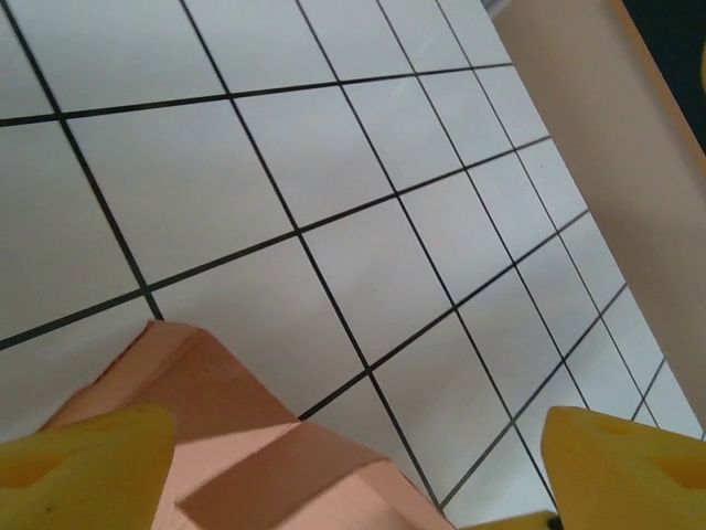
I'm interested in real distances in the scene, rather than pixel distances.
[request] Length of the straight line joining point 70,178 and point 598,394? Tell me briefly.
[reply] About 46.3 centimeters apart.
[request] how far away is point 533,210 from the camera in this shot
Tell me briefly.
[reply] 45.4 centimeters, roughly.
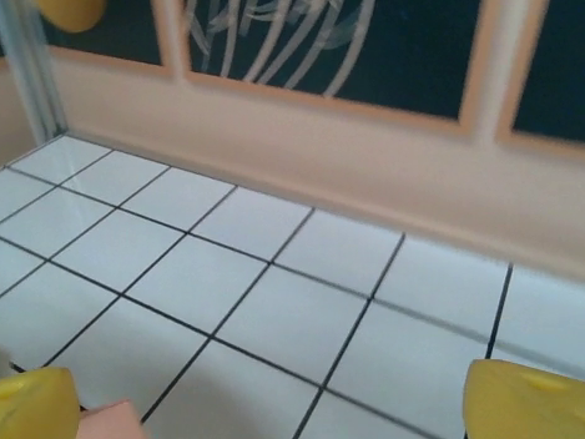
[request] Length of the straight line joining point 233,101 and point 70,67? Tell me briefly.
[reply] About 27.7 centimeters apart.
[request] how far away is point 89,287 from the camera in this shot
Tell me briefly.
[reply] 44.6 centimeters, roughly.
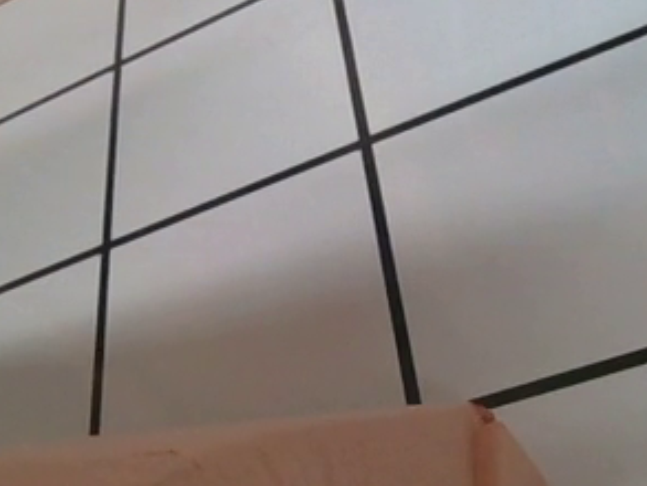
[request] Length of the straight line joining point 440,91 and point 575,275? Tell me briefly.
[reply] About 8.4 centimeters apart.
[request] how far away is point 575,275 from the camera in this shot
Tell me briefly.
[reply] 22.2 centimeters, roughly.
